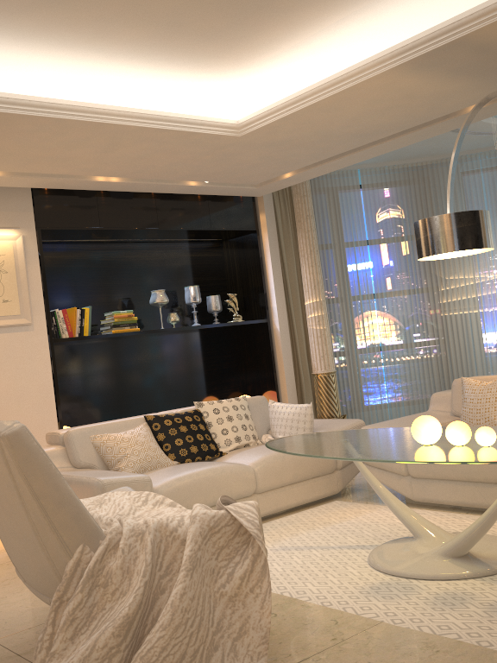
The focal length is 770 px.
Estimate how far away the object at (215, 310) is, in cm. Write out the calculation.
Opposite edges: (213, 295), (216, 323)
True size ≈ 28.9 cm
Size in pixels = √((216 - 213)² + (323 - 295)²) = 28 px
Depth = focal length · true size / size in pixels = 770 · 28.9 / 28 = 794.8 cm
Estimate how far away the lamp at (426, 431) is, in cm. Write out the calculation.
Opposite edges: (410, 429), (442, 429)
True size ≈ 15.5 cm
Size in pixels = 442 - 410 = 32 px
Depth = focal length · true size / size in pixels = 770 · 15.5 / 32 = 373.0 cm
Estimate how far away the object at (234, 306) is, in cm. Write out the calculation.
Opposite edges: (230, 293), (236, 322)
True size ≈ 29.8 cm
Size in pixels = √((236 - 230)² + (322 - 293)²) = 30 px
Depth = focal length · true size / size in pixels = 770 · 29.8 / 30 = 764.9 cm
